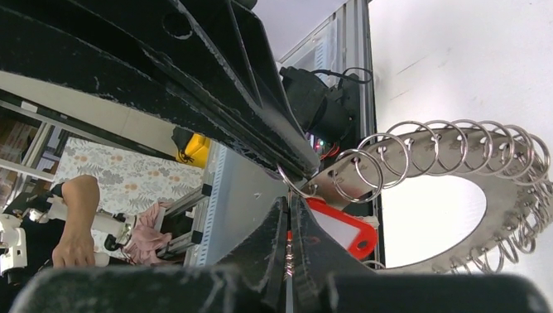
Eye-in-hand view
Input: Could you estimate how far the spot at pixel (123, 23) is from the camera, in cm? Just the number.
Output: 11.0
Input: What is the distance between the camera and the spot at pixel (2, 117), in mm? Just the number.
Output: 2405
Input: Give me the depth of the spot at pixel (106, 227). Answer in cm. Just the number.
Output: 104.0
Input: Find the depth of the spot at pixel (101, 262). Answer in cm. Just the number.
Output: 104.2
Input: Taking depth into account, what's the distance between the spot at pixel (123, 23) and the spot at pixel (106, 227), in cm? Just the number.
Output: 105.7
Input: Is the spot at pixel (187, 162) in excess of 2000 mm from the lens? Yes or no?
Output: Yes.
